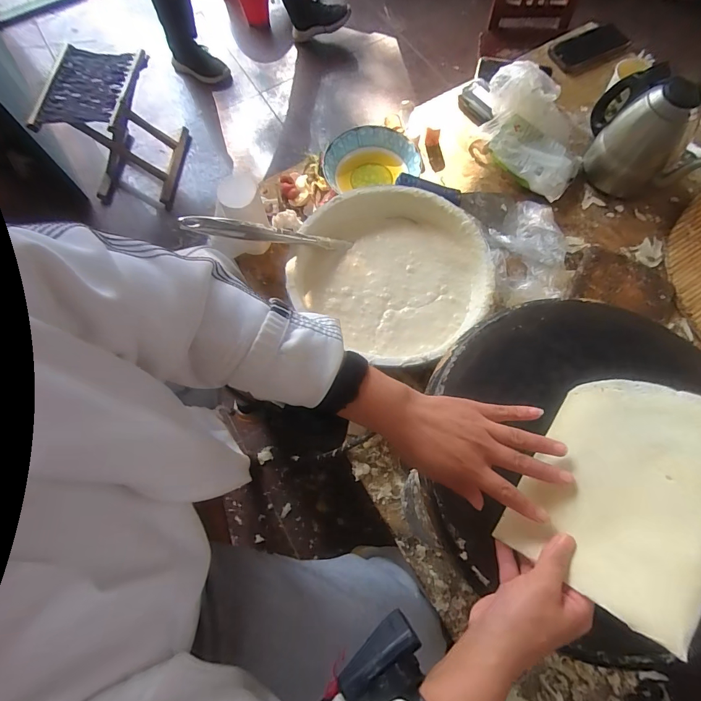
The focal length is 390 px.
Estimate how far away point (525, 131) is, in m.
0.655
